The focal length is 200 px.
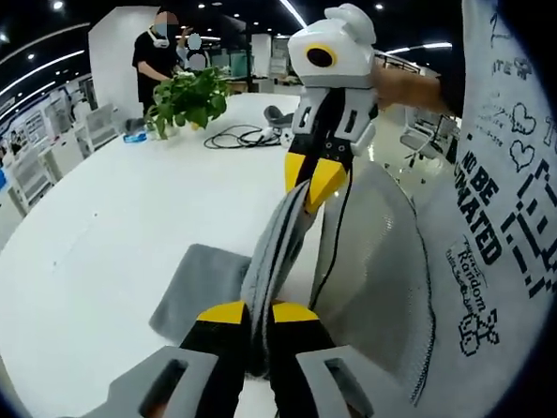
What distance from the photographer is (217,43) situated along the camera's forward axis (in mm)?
1544

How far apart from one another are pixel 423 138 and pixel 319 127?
229.3cm

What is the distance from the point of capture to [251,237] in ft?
1.29

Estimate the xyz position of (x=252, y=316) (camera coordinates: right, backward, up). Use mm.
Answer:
(-13, -96, -58)

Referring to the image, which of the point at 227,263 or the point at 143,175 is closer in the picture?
the point at 227,263

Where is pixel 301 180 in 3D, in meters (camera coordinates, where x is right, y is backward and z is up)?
(0.021, -0.182, 0.026)

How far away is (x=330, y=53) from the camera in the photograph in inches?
5.12

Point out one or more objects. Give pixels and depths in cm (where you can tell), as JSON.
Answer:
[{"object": "coiled black cable", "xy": [239, 136]}, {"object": "white worktop", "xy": [112, 227], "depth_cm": 37.3}, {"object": "potted plant", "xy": [189, 98], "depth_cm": 60.9}]

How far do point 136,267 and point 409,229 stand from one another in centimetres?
48.0

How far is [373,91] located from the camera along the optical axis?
153mm

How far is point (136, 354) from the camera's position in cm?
18.7

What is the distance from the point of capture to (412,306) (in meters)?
0.16

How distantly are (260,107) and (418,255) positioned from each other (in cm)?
124.7

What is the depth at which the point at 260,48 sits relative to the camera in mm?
4728

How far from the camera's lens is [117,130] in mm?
1929

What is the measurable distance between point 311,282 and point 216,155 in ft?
1.72

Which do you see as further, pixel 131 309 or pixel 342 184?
pixel 131 309
